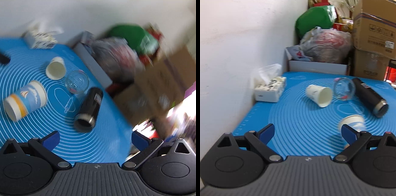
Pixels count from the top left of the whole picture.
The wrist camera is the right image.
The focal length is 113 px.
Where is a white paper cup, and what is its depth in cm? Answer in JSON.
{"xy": [320, 96], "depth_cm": 36.3}
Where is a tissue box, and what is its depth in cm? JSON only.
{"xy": [270, 91], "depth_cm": 37.6}
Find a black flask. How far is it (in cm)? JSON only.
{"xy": [370, 98], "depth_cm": 34.2}
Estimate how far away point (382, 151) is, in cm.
5.7
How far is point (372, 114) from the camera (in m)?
0.346
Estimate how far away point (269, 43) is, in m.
0.452
